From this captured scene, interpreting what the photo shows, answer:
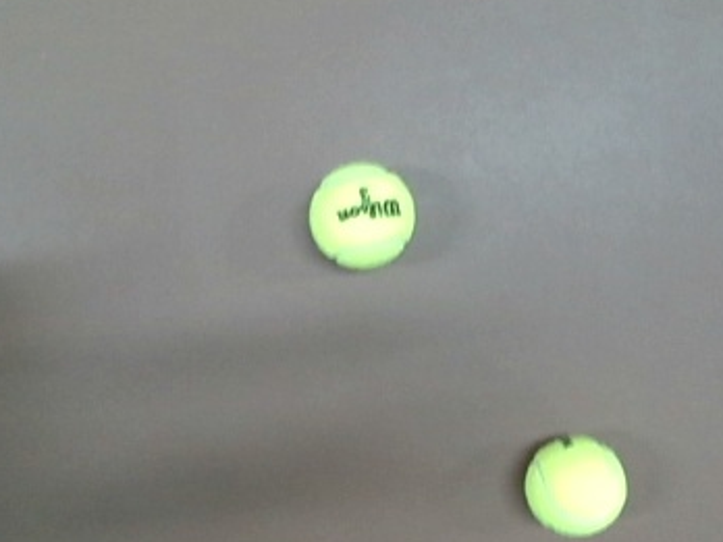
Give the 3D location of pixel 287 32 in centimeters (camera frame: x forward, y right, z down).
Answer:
(56.3, -4.9, -16.1)

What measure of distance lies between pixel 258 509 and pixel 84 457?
0.133 meters

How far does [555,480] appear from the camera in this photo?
519mm

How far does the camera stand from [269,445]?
58.3 centimetres

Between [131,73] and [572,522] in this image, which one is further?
[131,73]

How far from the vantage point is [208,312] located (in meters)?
0.579

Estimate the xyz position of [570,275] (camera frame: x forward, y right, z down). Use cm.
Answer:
(56.1, 14.7, 0.3)

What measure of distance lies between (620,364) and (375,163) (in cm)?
22.5

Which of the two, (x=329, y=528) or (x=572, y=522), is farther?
(x=329, y=528)

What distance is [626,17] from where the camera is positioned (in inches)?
21.54

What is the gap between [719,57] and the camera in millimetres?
544

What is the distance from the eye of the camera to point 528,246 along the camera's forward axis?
1.843ft

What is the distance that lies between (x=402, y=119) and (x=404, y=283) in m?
0.113

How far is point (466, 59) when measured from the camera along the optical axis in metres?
0.556

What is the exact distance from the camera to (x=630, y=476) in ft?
1.862

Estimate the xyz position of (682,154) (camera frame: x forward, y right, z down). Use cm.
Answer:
(55.0, 22.2, -8.0)

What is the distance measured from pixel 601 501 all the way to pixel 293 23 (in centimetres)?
38.1

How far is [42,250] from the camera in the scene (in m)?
0.584

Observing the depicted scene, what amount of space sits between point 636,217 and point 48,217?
0.412m

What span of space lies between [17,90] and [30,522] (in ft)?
1.023
